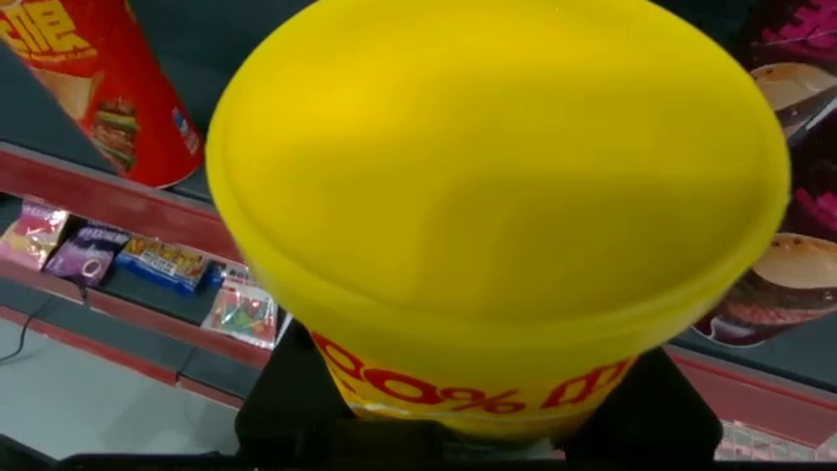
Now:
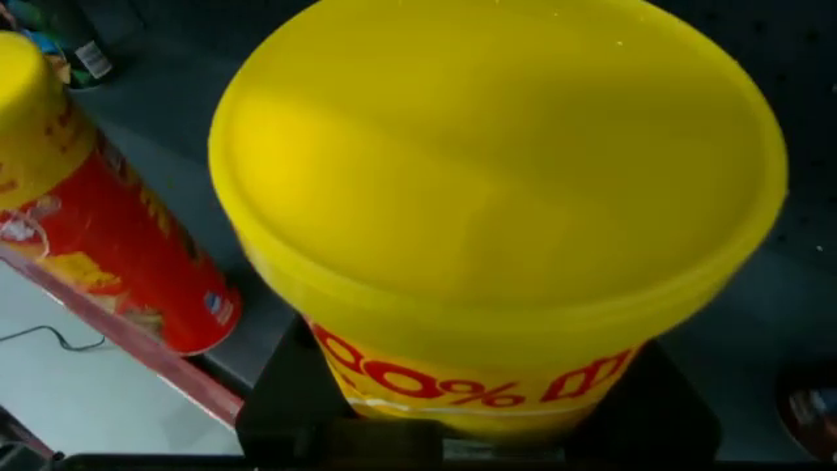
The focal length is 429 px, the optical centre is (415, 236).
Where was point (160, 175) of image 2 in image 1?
hidden
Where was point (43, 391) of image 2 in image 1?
out of view
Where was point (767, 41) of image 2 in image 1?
out of view
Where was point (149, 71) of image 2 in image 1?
out of view
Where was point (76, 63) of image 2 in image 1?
out of view
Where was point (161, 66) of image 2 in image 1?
out of view
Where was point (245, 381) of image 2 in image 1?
hidden
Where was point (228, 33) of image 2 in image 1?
out of view
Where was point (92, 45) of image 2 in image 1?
out of view
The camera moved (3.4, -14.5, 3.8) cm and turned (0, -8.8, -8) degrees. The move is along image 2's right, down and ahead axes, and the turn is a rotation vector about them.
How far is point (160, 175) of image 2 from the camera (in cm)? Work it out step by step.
Same point in image 1: hidden, so can't triangulate
Depth ≈ 41.2 cm
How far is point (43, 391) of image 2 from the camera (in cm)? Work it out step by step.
Same point in image 1: out of view, so can't triangulate
Depth ≈ 120.5 cm
